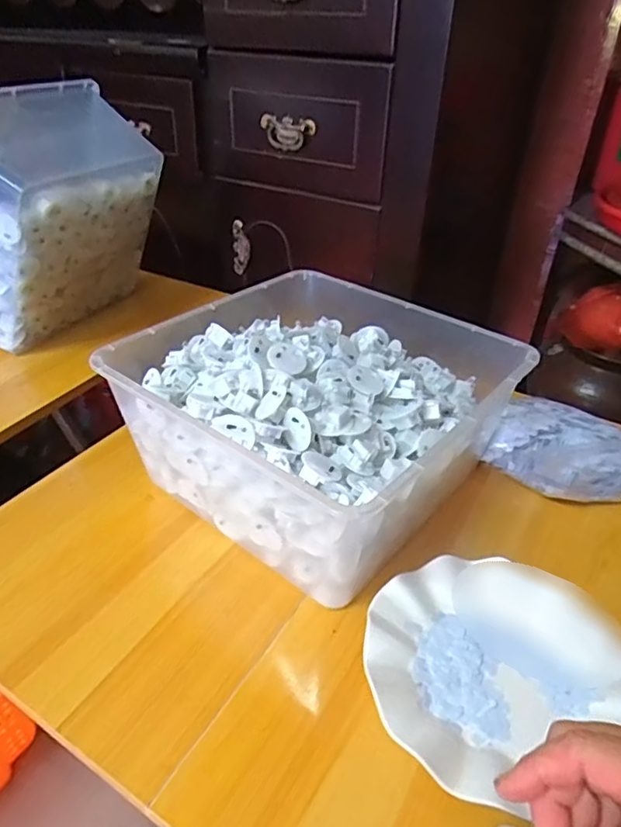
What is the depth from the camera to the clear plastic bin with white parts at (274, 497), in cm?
55.2
